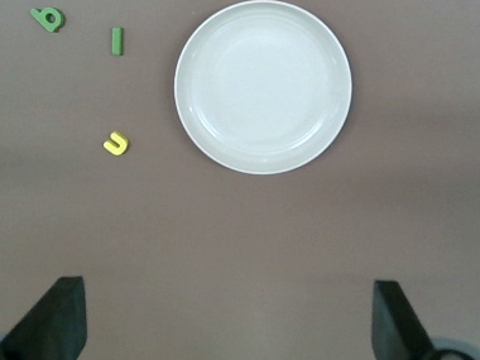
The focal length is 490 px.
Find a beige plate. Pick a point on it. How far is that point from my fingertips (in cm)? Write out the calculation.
Where the fingertips would meet: at (233, 291), depth ≈ 16.4 cm
Beige plate: at (263, 87), depth ≈ 56.9 cm
Forward = object depth - fingertip depth = 56.9 - 16.4 = 40.5 cm
Right of the fingertips ≈ 0.8 cm
Down from the fingertips ≈ -8.9 cm
Total distance = √(forward² + right² + down²) = √(40.5² + 0.8² + (-8.9)²) = 41.5 cm
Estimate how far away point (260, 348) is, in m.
0.655
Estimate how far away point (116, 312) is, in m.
0.643
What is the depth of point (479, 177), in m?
0.599
